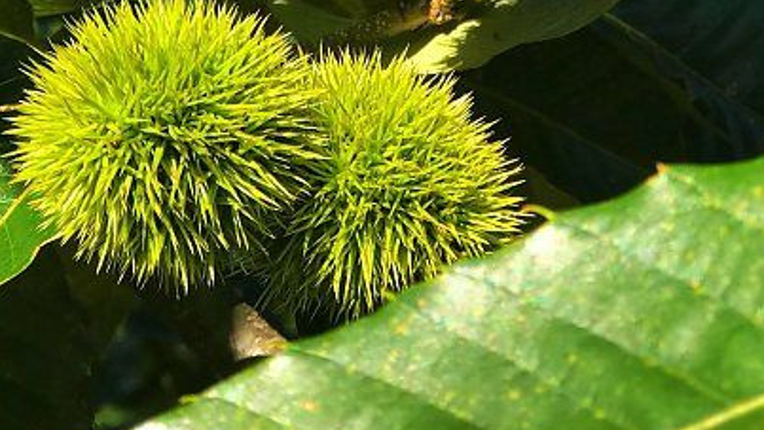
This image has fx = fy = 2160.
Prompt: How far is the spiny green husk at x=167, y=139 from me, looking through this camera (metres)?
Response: It's about 0.427 m away.

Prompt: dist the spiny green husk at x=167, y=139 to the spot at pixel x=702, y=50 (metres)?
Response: 0.143 m or so.

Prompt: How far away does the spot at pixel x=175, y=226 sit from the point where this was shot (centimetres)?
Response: It's 42.5 cm away.

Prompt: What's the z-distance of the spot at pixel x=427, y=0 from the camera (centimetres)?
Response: Roughly 48.6 cm.

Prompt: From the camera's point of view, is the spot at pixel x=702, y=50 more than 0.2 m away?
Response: yes

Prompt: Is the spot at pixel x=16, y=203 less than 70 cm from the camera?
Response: yes

